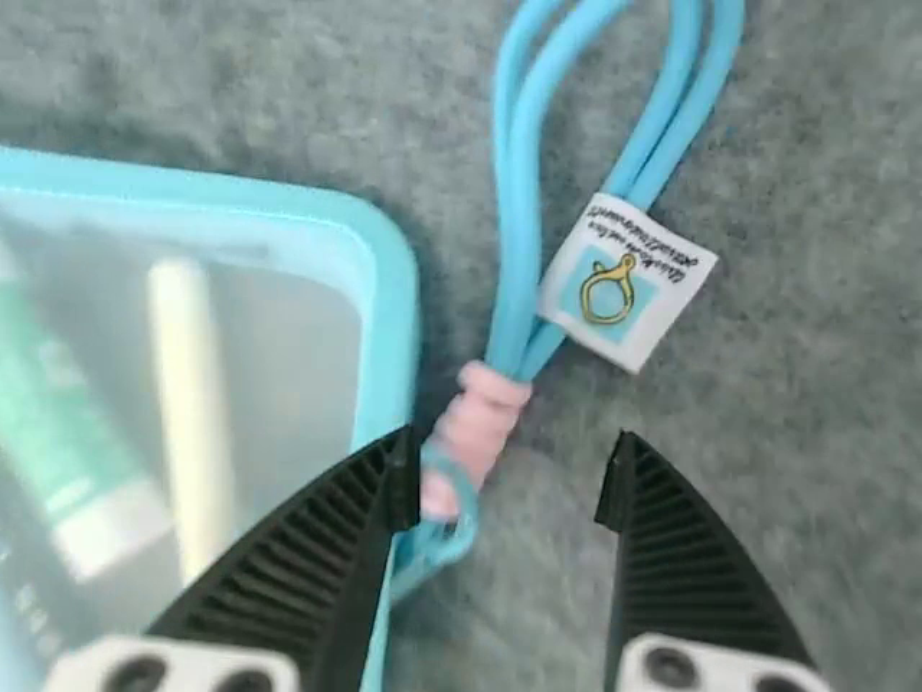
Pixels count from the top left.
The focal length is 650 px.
From the lens, the small tag at pixel (623, 274) is about 14.1 centimeters away.
For the small tag at pixel (623, 274), the width is 2.9 centimeters.
